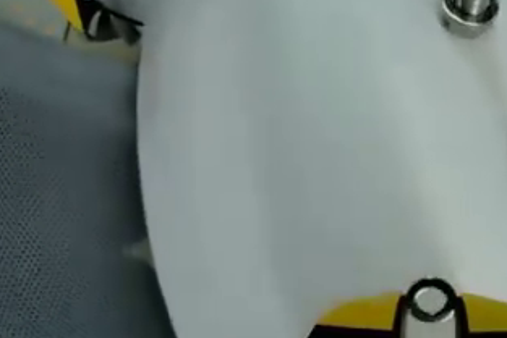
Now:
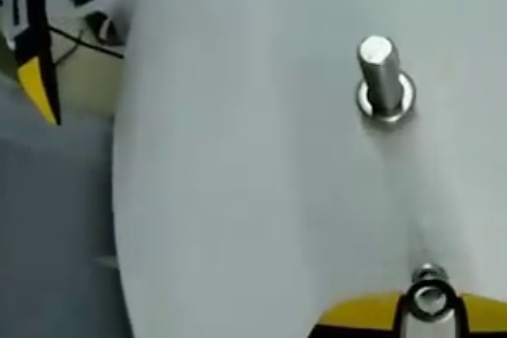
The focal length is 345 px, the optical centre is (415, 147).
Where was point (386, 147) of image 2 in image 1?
[469, 53]
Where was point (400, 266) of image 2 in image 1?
[503, 163]
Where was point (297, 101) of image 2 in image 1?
[368, 17]
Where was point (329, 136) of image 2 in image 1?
[409, 46]
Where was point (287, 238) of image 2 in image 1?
[376, 149]
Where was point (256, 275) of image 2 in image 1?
[340, 196]
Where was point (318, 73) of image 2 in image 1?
out of view
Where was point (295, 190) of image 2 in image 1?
[380, 98]
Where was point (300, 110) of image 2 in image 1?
[373, 25]
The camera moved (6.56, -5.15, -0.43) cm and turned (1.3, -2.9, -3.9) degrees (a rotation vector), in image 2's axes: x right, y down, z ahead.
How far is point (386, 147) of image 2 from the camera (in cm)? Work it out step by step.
Match in image 1: (469, 53)
Lens distortion: small
Corrected for the turn = (469, 53) rotated by (-1.3, 2.9, 3.9) degrees = (493, 65)
Shift in x = 493 − 386 = 107 px
Pixels from centre = 493 − 415 = 78 px
Depth = (focal length × move right − pixels from centre × move ahead) ÷ shift = (345 × 6.56 − 78 × (-0.43)) ÷ 107 = (2263.2 − (-33.54)) ÷ 107 = 2296.74 ÷ 107 = 21.5 cm
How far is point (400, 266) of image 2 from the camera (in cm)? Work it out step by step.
Match in image 1: (503, 163)
Lens distortion: too large to triangulate
Estimated depth ≈ 18.9 cm
